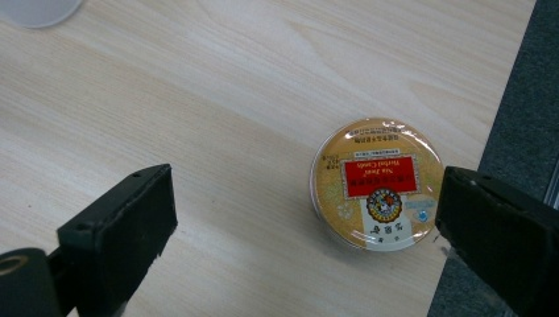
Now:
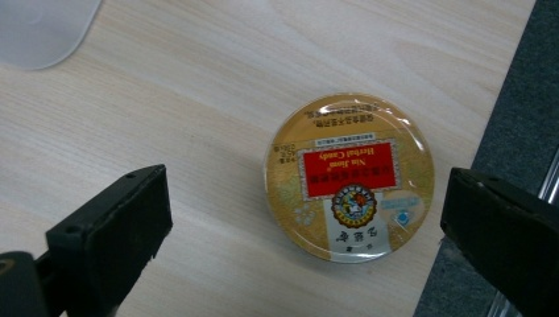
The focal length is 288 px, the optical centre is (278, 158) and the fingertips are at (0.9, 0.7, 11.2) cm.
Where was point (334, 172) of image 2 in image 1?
[368, 178]
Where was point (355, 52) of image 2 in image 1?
[379, 88]
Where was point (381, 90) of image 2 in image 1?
[400, 118]
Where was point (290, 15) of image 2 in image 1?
[329, 58]
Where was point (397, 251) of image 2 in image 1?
[417, 246]
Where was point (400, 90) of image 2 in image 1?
[415, 119]
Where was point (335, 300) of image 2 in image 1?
[363, 291]
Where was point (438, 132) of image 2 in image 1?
[446, 153]
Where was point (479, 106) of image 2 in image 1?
[477, 134]
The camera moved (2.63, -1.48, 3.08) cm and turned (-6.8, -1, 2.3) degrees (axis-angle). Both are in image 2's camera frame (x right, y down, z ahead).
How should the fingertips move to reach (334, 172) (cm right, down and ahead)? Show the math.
Same point in image 1: (368, 178)
Lens distortion: small
Without the rotation = (368, 178) rotated by (6.8, 1, -2.3) degrees = (374, 140)
Parallax in x = 374 - 334 = 40 px
Pixels from centre = 374 - 278 = 96 px
Depth = (focal length * move right - pixels from centre * move ahead) / parallax = (288 * 2.63 - 96 * 3.08) / 40 = (757.44 - 295.68) / 40 = 461.76 / 40 = 11.5 cm
Right of the camera = (x - centre x) * depth / focal length = (334 - 278) * 11.5 / 288 = 2.2 cm
Down from the camera = (y - centre y) * depth / focal length = (172 - 158) * 11.5 / 288 = 0.6 cm
From the fingertips = (right, down, depth) - fingertips = (2.2, 0.6, 11.5) - (0.9, 0.7, 11.2) = (1.3, -0.1, 0.3) cm
Would closing now pinch that exact spot? yes
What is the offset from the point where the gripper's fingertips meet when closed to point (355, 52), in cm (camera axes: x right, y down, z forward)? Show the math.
Same point in image 1: (379, 88)
Lens distortion: small
Without the rotation = (379, 88) rotated by (6.8, 1, -2.3) degrees = (385, 46)
Parallax in x = 385 - 355 = 30 px
Pixels from centre = 385 - 278 = 107 px
Depth = (focal length * move right - pixels from centre * move ahead) / parallax = (288 * 2.63 - 107 * 3.08) / 30 = (757.44 - 329.56) / 30 = 427.88 / 30 = 14.3 cm
Right of the camera = (x - centre x) * depth / focal length = (355 - 278) * 14.3 / 288 = 3.8 cm
Down from the camera = (y - centre y) * depth / focal length = (52 - 158) * 14.3 / 288 = -5.3 cm
From the fingertips = (right, down, depth) - fingertips = (3.8, -5.3, 14.3) - (0.9, 0.7, 11.2) = (2.9, -6.0, 3.1) cm
Would closing now pinch that exact spot? no
